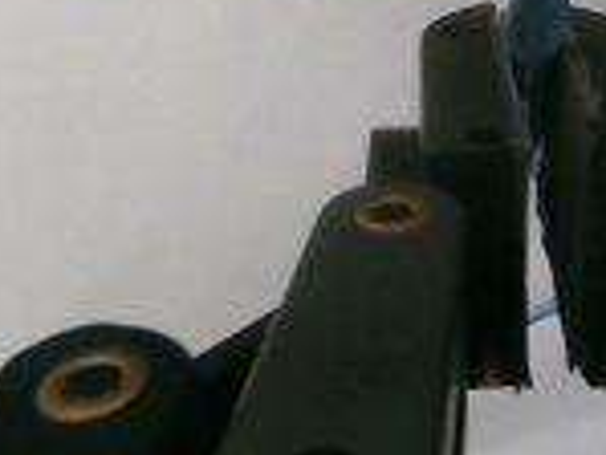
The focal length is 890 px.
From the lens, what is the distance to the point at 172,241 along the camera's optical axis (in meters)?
0.289

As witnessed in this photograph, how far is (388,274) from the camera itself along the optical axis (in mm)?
74

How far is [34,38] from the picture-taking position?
365 millimetres

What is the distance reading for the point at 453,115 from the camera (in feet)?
0.303

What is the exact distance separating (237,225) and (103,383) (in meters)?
0.218

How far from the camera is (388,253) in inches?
3.02

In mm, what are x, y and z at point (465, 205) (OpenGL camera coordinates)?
(16, 2, -87)

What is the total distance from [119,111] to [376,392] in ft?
0.928

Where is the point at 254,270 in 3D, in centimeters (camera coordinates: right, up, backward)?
(-1.3, -1.3, -27.6)

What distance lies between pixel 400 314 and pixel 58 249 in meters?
0.242

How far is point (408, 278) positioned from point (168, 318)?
0.670 feet

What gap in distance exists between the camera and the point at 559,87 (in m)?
0.103

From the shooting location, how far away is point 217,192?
0.298 m

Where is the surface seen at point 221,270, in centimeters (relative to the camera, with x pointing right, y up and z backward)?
(-2.3, -1.2, -27.8)

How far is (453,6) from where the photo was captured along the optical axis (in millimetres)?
335

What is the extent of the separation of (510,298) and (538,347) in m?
0.161

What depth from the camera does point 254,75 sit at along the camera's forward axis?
329mm

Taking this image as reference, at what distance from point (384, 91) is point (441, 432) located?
0.262 m
